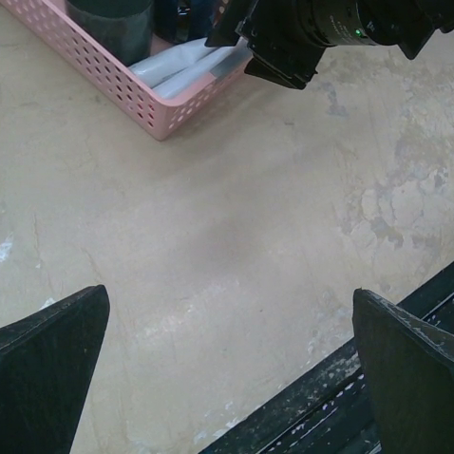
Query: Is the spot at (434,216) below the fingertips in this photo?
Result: no
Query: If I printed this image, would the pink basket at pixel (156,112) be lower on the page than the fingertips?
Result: no
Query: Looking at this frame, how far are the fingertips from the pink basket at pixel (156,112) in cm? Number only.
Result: 30.2
